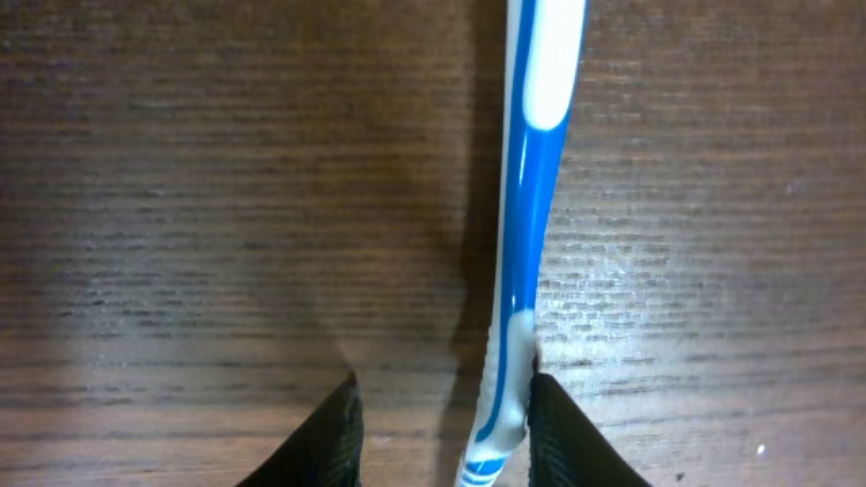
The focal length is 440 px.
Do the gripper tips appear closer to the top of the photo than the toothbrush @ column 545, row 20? No.
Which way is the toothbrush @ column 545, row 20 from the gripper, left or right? Right.
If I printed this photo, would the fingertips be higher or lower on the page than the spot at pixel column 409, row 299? Lower.
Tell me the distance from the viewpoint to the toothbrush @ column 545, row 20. Roughly 6.1 cm.
